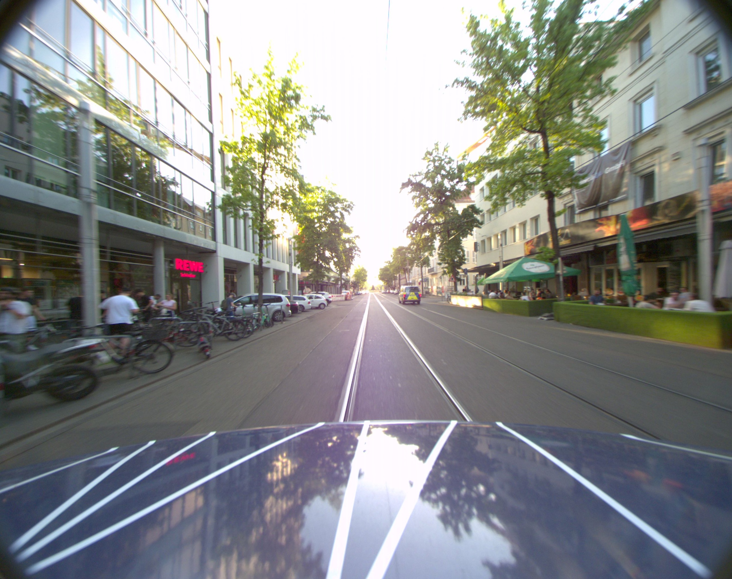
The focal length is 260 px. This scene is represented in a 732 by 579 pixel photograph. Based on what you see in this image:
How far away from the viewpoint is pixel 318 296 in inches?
979

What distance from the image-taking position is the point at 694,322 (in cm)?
646

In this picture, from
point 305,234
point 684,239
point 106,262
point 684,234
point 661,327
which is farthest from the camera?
point 305,234

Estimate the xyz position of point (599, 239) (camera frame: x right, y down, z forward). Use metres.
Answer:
(11.33, -2.60, 12.55)

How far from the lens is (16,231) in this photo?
340 inches

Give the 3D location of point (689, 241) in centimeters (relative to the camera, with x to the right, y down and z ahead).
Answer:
(1329, -209, 1061)

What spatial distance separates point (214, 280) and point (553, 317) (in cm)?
1805

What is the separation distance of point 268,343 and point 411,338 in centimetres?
510

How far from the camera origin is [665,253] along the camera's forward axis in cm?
1122

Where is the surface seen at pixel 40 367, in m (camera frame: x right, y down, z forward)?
(-4.76, 1.09, 3.75)

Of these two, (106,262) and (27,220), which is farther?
(106,262)

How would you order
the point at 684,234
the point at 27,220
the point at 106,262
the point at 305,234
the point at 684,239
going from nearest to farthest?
the point at 27,220 < the point at 684,234 < the point at 684,239 < the point at 106,262 < the point at 305,234

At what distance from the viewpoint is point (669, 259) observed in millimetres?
11072

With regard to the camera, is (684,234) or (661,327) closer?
(661,327)

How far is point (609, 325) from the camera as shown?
8.79m

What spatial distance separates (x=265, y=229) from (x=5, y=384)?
359 inches

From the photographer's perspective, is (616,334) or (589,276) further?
(589,276)

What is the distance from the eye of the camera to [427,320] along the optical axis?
13.5 m

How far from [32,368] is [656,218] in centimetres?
1783

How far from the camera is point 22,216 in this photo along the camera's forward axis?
24.4 feet

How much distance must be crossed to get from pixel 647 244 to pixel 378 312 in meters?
14.8

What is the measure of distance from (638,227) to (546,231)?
9.38m

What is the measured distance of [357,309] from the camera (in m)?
22.4
